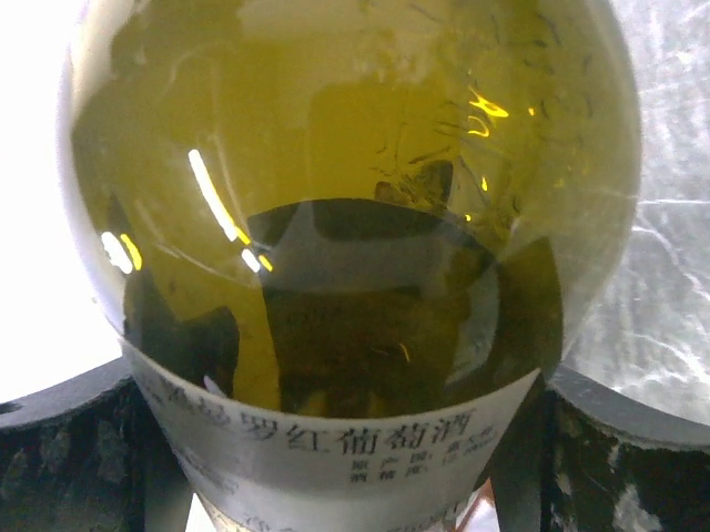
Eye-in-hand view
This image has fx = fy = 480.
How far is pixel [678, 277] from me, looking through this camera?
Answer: 12.2 inches
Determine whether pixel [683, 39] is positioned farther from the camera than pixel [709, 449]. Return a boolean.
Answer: true
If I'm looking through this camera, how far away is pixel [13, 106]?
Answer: 21.3 inches
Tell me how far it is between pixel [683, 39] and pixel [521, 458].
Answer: 13.4 inches
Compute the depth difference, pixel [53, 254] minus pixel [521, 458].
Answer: 18.5 inches
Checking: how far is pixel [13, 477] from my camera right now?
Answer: 2.2 inches
